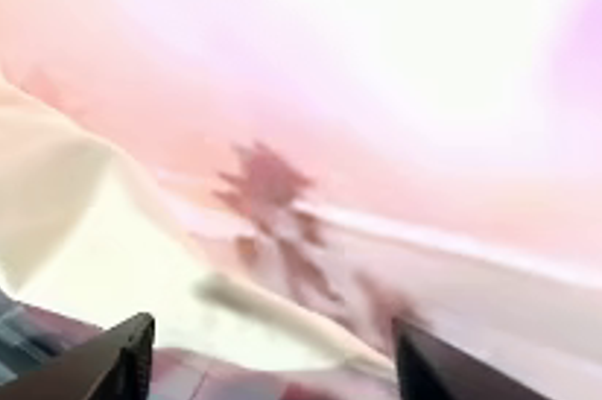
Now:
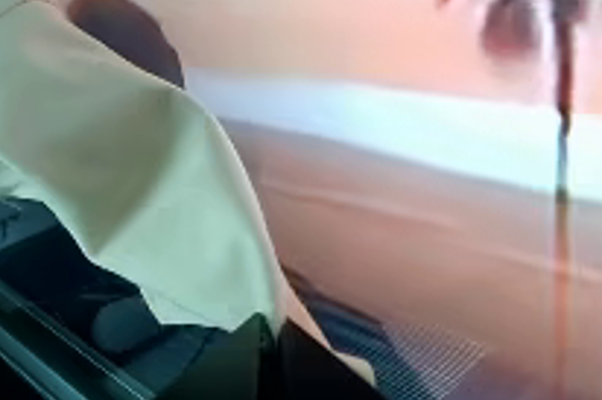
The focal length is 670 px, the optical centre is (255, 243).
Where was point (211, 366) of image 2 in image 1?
on the gripper
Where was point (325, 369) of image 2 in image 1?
on the gripper
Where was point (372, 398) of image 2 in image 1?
on the gripper
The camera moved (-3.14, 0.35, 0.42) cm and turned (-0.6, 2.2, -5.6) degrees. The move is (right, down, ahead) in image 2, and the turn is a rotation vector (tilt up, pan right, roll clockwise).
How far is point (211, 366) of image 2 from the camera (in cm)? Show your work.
Same point in image 1: it moves with the camera, so can't triangulate
Estimated depth ≈ 12.9 cm
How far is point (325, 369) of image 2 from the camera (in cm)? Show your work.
Same point in image 1: it moves with the camera, so can't triangulate
Estimated depth ≈ 12.9 cm
